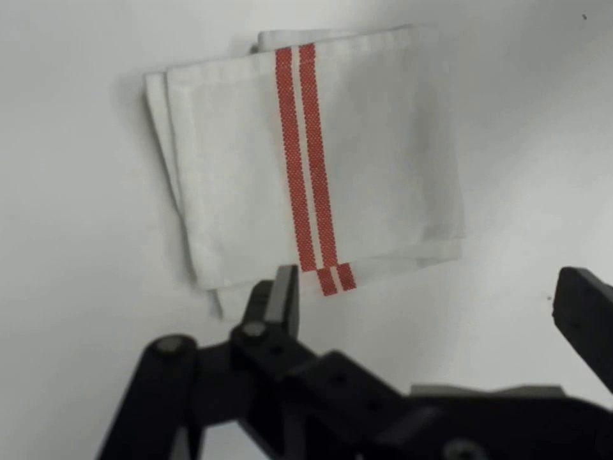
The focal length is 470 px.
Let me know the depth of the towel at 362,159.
Approx. 28.9 centimeters
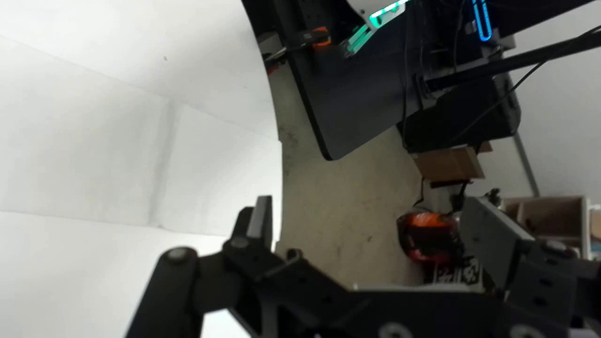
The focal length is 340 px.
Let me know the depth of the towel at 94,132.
Approx. 33.0 centimeters
